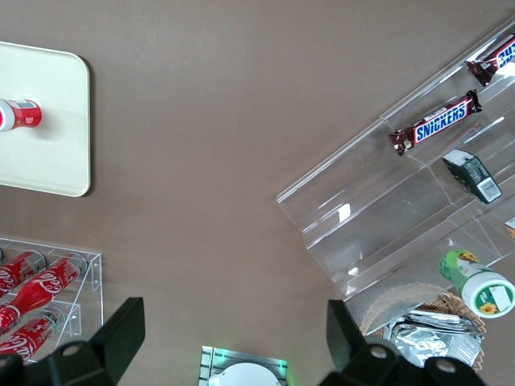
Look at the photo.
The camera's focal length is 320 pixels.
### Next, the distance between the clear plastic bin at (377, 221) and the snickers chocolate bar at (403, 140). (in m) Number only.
0.170

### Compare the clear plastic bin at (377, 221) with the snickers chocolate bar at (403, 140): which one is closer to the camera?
snickers chocolate bar

